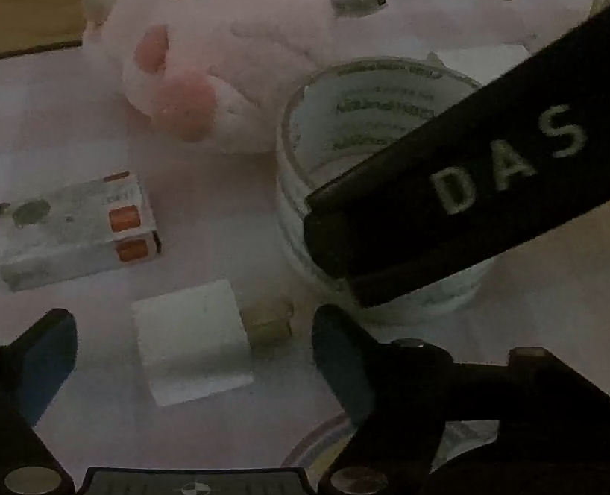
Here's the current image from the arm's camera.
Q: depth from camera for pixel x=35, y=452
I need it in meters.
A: In camera coordinates, pixel x=35, y=452 has a depth of 0.066 m.
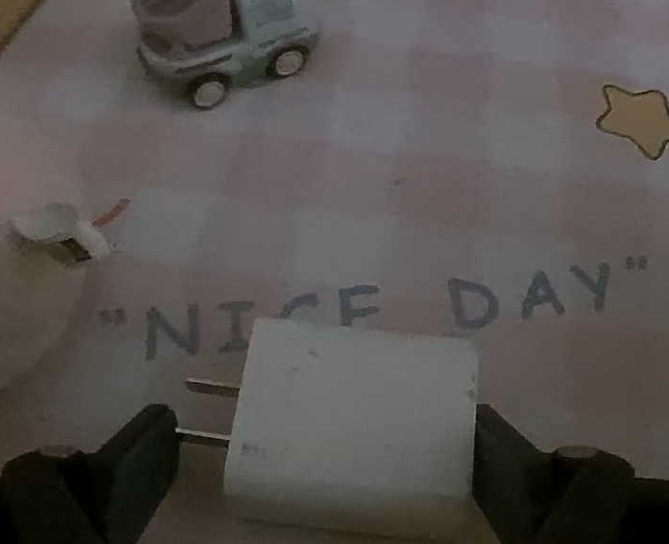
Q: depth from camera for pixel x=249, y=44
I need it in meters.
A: In camera coordinates, pixel x=249, y=44 has a depth of 0.220 m.
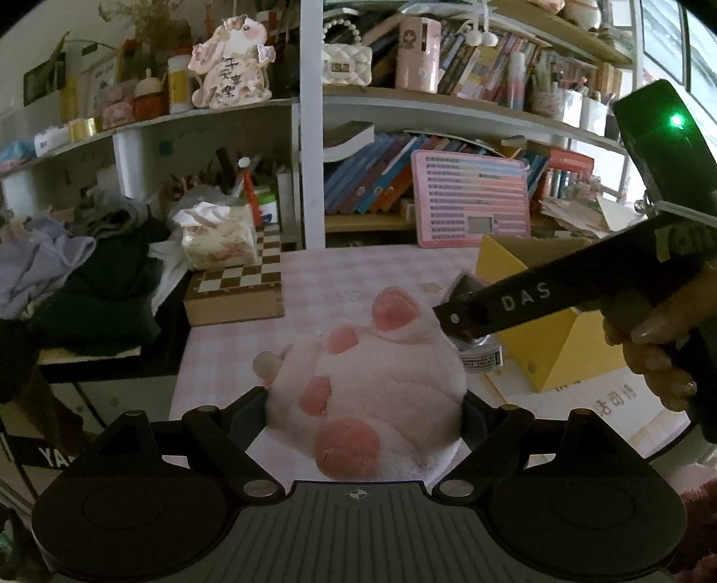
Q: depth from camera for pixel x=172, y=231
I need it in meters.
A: In camera coordinates, pixel x=172, y=231 has a depth of 0.529 m.
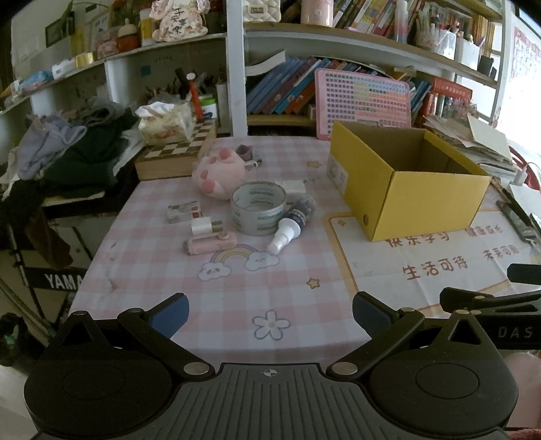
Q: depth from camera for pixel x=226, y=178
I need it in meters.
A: In camera coordinates, pixel x=226, y=178 has a depth of 0.390 m.
